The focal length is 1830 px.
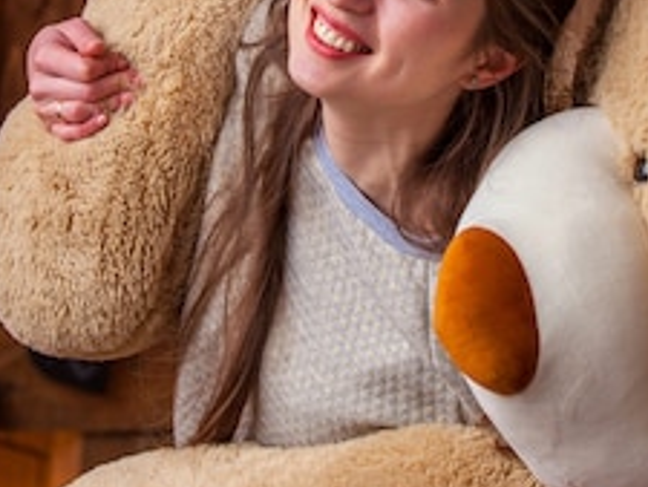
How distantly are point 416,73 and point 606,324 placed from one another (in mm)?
234

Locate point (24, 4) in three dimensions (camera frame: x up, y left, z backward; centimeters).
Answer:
(36, 45, -272)

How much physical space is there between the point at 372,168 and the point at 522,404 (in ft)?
0.89

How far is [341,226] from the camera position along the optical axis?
1.19m

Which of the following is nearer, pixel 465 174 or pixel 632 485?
pixel 632 485

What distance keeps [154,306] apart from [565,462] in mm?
356

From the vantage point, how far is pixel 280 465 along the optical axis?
114cm

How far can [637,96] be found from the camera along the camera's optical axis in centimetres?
100

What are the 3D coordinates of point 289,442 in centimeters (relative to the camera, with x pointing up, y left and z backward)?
(-13, 2, -120)

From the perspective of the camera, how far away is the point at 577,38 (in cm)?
122

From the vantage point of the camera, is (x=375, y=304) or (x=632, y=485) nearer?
(x=632, y=485)

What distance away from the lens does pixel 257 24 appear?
4.00ft

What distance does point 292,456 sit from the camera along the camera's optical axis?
1.15 m

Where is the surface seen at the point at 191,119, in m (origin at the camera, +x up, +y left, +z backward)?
(0.08, 0.09, -1.20)

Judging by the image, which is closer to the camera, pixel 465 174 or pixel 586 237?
pixel 586 237

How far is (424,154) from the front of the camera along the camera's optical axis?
3.84 feet

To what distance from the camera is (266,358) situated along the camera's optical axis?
3.99 feet

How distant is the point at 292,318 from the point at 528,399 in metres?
0.29

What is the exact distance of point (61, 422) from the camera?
8.44ft

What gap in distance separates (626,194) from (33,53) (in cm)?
46

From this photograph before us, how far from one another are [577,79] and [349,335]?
0.22 meters
